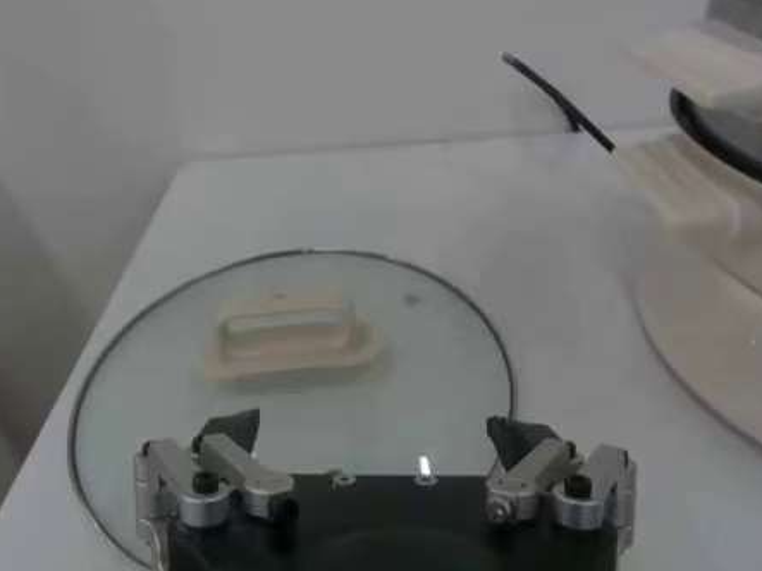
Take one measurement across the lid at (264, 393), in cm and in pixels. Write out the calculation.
True size ≈ 28.8 cm
Opposite edges: (68, 445), (496, 332)
Size in the image = √((496 - 68)² + (445 - 332)²) = 443 px
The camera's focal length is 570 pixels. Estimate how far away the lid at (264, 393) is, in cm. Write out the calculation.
Depth = focal length · true size / size in the image = 570 · 28.8 / 443 = 37.1 cm
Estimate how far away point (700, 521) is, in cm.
28.8
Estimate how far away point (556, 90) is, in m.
0.590
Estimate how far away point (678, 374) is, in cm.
35.4
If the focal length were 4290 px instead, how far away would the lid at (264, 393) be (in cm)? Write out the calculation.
Depth = focal length · true size / size in the image = 4290 · 28.8 / 443 = 278.9 cm
